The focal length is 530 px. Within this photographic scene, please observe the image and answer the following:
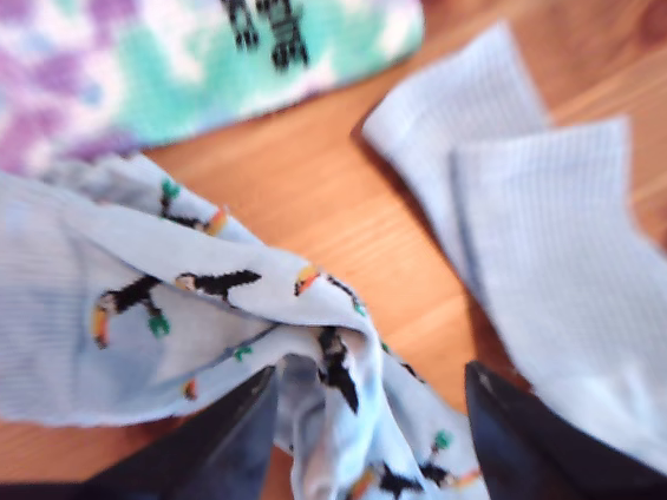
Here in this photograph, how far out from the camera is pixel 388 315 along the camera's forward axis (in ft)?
0.661

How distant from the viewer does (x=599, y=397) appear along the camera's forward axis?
0.178m

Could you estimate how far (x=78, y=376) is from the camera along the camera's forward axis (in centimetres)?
16.3

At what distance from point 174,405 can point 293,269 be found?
0.186 feet

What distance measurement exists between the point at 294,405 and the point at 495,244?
0.091m

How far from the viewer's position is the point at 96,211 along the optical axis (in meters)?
0.164

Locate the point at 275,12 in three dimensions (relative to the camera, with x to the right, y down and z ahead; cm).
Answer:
(-2.0, -8.3, 19.1)

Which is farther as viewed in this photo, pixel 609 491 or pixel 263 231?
pixel 263 231

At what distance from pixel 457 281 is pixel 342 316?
0.247ft

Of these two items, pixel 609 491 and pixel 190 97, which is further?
pixel 190 97

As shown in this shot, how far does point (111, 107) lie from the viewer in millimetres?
184

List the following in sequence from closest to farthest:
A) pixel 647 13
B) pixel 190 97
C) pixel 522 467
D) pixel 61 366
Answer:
pixel 522 467 → pixel 61 366 → pixel 190 97 → pixel 647 13

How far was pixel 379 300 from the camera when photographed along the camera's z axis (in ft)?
0.659

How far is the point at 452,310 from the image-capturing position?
0.205m

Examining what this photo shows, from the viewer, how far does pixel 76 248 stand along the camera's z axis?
0.543ft

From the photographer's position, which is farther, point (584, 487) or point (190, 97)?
point (190, 97)

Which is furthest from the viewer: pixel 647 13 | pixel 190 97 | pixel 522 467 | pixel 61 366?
pixel 647 13

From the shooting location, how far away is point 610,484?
73 mm

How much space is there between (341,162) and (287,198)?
2.5 cm

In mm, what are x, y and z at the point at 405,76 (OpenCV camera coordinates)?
(28, -66, 205)

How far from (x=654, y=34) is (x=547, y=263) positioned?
113 millimetres

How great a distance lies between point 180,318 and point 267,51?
97 mm

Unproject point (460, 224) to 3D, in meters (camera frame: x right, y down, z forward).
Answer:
(0.047, -0.009, 0.197)
